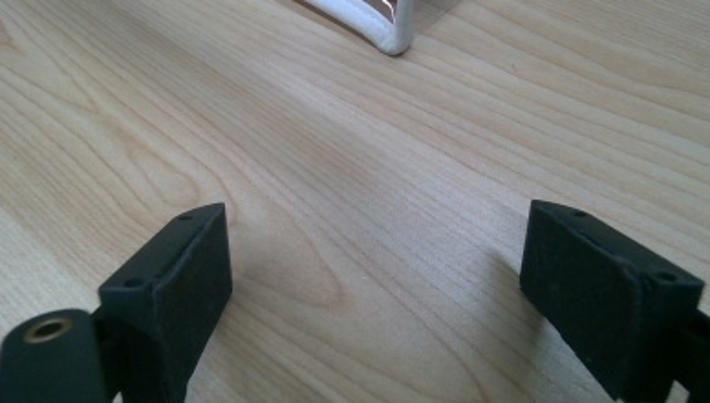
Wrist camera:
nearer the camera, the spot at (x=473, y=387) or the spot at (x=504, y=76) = spot at (x=473, y=387)
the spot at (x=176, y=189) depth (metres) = 0.11
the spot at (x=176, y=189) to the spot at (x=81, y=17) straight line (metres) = 0.10
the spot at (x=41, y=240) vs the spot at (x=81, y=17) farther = spot at (x=81, y=17)
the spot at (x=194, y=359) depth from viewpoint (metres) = 0.07
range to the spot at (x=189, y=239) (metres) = 0.07
